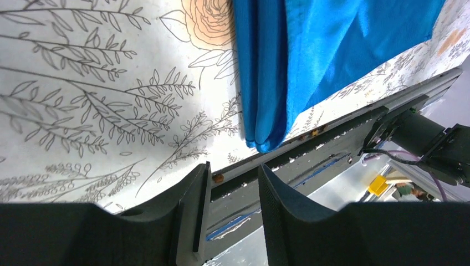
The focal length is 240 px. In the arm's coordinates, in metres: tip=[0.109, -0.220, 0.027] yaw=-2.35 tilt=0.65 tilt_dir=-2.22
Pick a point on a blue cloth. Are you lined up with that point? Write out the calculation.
Blue cloth: at (313, 42)
Where the gripper would land if it went straight down: (215, 147)
Gap right in the image ≈ 0.053 m
Gap up in the image ≈ 0.065 m
Image right, in the arm's axes = (cos(yaw), sin(yaw)) = (cos(-2.35), sin(-2.35)) = (-0.703, -0.711)
Image up, in the arm's axes = (-sin(yaw), cos(yaw)) = (0.711, -0.703)
Move = gap right · image right + gap up · image up = 0.053 · (-0.703, -0.711) + 0.065 · (0.711, -0.703) = (0.009, -0.083) m
Target = tip + move = (0.109, -0.220) + (0.009, -0.083) = (0.118, -0.303) m
Distance to move = √(0.009² + (-0.083)²) = 0.083 m
Lined up (within 0.02 m)? 0.083 ≥ 0.02, so no
